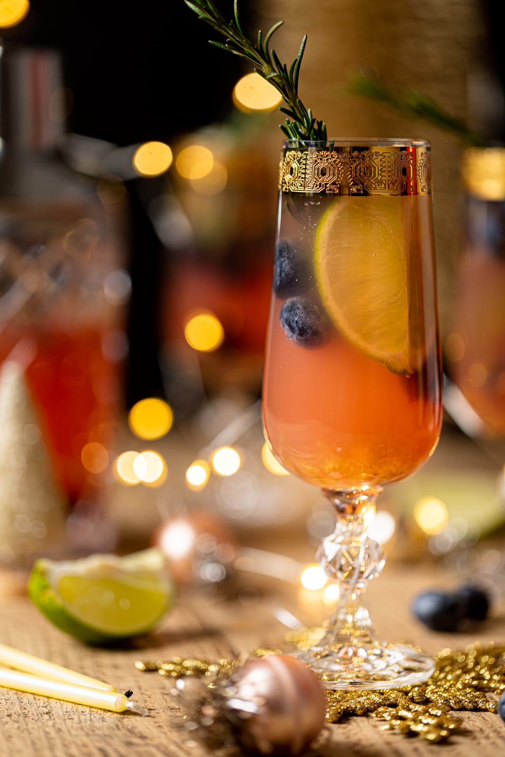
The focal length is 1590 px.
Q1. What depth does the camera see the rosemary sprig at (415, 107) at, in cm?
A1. Somewhere near 63.5 cm.

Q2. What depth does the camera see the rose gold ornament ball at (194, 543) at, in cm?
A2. Somewhere near 66.5 cm.

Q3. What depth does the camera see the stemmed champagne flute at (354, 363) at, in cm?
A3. Somewhere near 52.6 cm.

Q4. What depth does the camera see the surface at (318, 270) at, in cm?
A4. Somewhere near 52.5 cm.

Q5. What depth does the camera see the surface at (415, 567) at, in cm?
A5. Somewhere near 69.1 cm.

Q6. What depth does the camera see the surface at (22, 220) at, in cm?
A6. Somewhere near 68.6 cm.

